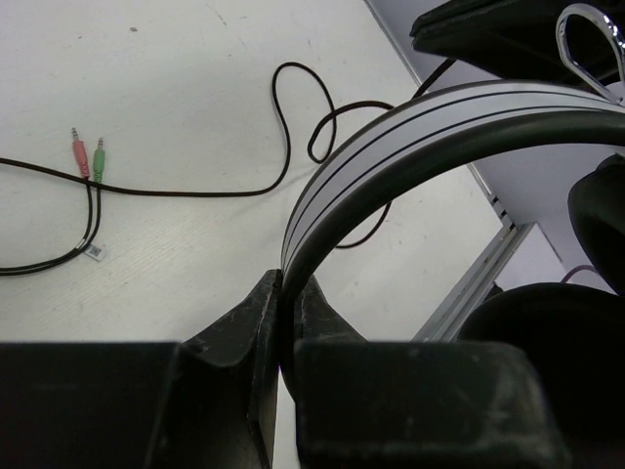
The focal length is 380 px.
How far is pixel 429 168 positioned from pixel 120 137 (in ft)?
1.19

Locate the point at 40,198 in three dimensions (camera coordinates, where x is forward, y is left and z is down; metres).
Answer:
(0.327, 0.228, -0.034)

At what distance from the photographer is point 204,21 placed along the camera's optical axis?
17.99 inches

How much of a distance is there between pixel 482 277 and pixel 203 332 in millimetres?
597

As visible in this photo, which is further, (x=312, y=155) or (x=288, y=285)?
(x=312, y=155)

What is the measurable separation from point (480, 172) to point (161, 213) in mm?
578

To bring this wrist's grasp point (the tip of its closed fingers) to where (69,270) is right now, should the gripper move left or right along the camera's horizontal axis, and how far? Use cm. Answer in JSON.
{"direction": "left", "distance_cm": 19.6}

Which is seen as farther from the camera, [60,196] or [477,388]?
[60,196]

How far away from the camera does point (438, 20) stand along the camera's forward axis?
7.35 inches

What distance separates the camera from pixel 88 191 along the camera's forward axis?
346 millimetres

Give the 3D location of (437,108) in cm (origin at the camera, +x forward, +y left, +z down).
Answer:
(10.8, -3.8, -3.7)

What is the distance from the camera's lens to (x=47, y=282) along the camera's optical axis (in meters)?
0.32

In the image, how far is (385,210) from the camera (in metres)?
0.53

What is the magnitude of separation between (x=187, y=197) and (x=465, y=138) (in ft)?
1.12

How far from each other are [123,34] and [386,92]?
0.37 m

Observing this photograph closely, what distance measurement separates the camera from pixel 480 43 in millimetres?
188

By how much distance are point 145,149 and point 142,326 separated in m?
0.17

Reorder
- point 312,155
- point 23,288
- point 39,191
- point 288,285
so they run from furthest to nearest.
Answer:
point 312,155
point 39,191
point 23,288
point 288,285

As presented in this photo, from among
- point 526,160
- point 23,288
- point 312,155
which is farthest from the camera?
point 526,160

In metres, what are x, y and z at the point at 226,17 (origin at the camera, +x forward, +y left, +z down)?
(0.474, 0.099, -0.276)

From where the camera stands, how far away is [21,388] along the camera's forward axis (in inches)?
1.26

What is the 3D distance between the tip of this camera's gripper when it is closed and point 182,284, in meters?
0.25

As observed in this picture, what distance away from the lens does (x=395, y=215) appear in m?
0.54

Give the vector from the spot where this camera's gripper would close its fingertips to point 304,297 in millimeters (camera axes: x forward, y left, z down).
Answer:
(-38, -5, 0)

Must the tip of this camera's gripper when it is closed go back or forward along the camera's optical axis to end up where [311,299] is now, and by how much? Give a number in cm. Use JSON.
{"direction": "back", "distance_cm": 3.9}

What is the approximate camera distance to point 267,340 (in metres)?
0.09

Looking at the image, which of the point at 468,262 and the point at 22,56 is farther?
the point at 468,262
